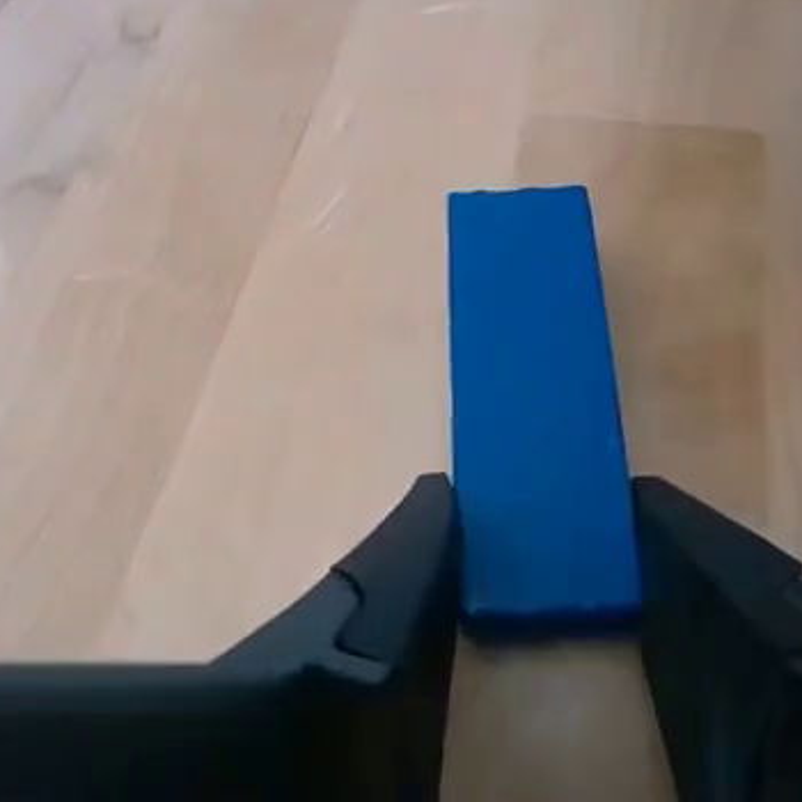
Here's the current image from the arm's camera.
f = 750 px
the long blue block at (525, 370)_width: 24 mm
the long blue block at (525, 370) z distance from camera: 108 mm
